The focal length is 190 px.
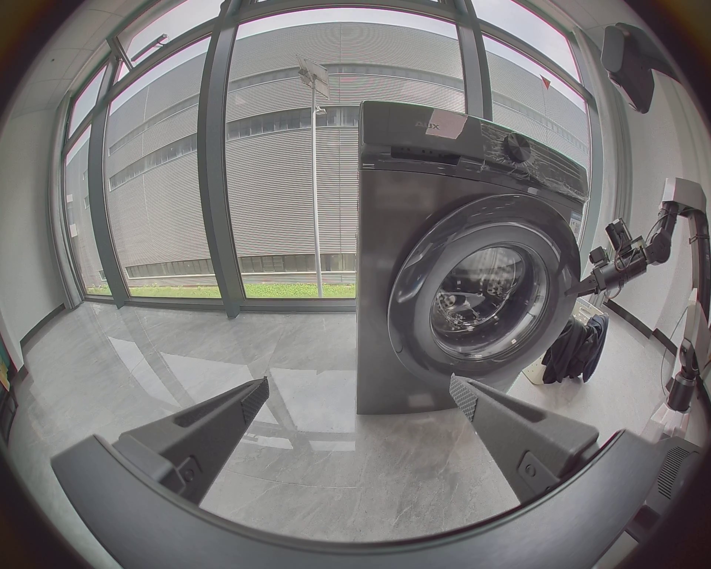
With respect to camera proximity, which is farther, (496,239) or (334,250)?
(334,250)

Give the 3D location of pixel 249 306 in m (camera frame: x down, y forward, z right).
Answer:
(0.149, 1.193, -0.707)

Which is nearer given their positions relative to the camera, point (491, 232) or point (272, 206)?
point (491, 232)

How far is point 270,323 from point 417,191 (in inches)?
42.60

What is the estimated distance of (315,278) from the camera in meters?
1.21

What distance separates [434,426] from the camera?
21.19 inches

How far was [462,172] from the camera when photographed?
27.8cm

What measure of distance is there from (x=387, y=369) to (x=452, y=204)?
1.355ft

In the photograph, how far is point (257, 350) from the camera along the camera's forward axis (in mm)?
881

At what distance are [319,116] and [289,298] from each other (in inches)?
43.50

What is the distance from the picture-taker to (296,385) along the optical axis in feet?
2.33

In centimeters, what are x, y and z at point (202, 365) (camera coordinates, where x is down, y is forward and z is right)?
(39.4, 74.3, -74.6)

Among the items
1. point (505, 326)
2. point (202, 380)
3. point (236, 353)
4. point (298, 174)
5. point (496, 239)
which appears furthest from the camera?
point (298, 174)

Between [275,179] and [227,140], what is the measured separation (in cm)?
40.2

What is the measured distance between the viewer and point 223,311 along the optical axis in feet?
3.91

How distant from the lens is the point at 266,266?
45.86 inches

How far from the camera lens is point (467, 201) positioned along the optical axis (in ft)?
0.99

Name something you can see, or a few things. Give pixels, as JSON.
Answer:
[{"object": "machine", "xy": [474, 259]}]
